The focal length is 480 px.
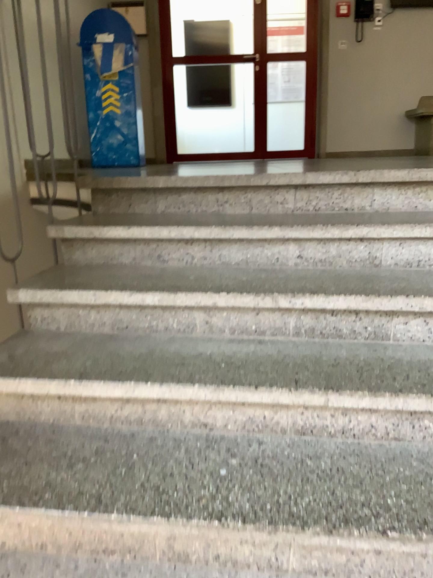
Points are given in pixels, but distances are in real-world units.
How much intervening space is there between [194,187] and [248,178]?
236mm

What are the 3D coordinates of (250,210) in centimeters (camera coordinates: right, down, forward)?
(14, -28, 188)

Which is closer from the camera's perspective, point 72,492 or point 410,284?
point 72,492

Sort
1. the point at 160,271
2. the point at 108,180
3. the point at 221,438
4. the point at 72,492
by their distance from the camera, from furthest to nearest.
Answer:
the point at 108,180 > the point at 160,271 > the point at 221,438 > the point at 72,492

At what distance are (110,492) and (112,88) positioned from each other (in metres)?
3.09

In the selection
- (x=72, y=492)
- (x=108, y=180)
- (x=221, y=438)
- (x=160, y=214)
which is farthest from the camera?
(x=108, y=180)

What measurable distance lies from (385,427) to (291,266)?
2.16ft

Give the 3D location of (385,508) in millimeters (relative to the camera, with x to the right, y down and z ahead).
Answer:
(372, 492, 1054)

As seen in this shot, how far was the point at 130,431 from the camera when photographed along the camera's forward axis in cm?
136

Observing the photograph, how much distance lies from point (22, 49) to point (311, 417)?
2.76 m

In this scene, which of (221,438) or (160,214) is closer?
(221,438)

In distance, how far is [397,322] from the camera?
1.49 metres

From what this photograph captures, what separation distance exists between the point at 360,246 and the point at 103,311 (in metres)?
0.94

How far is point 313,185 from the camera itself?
198 cm

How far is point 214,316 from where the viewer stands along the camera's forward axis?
157 centimetres

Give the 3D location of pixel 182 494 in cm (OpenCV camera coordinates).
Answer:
(-8, 49, 112)

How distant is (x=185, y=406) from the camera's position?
4.43 ft

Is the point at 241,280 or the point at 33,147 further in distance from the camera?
the point at 33,147

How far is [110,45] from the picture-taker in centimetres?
344

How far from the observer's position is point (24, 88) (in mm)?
2949

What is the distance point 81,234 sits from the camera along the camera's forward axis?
1.92m

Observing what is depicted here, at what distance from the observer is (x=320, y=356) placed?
1429 millimetres

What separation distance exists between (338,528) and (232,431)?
1.30 ft
